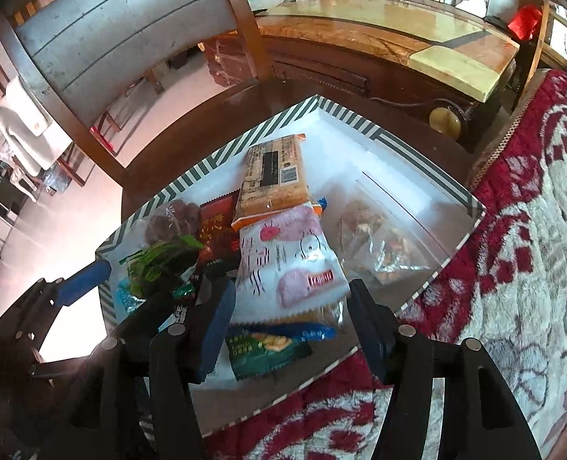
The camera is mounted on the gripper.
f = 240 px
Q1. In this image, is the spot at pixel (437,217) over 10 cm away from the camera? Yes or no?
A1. yes

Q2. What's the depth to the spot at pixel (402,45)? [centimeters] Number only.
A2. 33.9

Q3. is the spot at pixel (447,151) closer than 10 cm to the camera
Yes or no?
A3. no

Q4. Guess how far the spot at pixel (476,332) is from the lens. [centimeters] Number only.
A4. 13.9

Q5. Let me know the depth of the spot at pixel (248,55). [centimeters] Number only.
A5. 33.6

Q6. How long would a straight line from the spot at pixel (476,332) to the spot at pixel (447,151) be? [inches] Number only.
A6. 7.6

